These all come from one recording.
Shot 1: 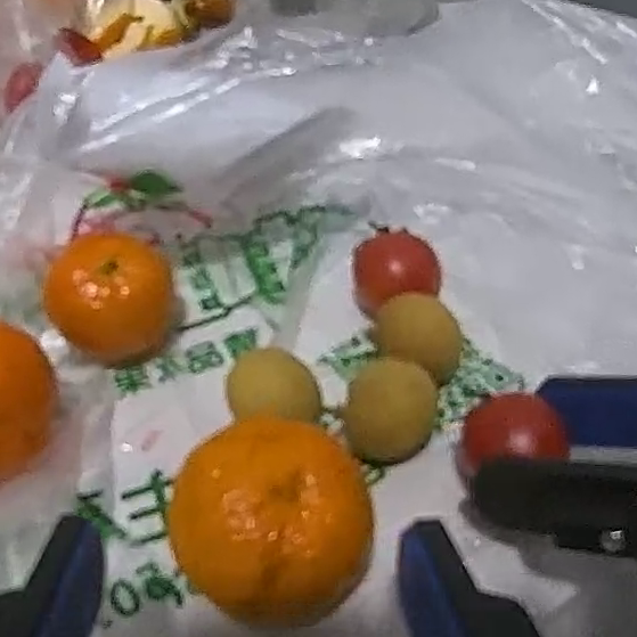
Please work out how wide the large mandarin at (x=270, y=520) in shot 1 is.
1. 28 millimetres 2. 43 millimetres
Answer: 2. 43 millimetres
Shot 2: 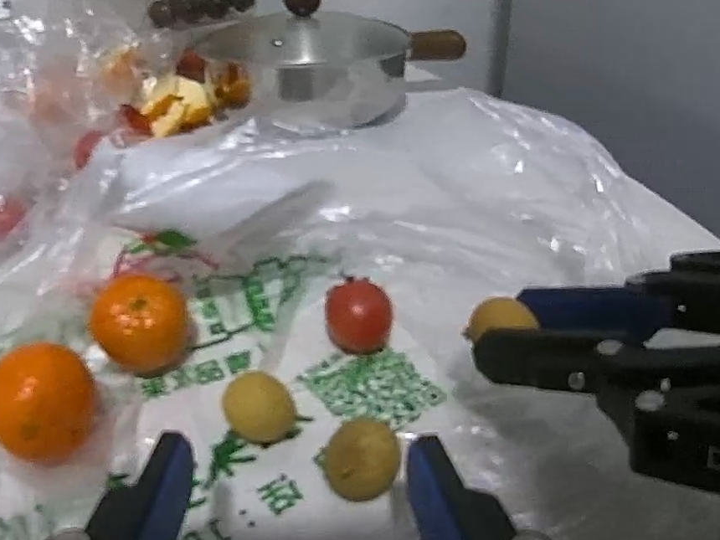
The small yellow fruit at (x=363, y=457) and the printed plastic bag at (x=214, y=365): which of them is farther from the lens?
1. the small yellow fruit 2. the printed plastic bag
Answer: 2. the printed plastic bag
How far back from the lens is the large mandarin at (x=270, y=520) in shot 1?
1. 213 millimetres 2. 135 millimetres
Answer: 2. 135 millimetres
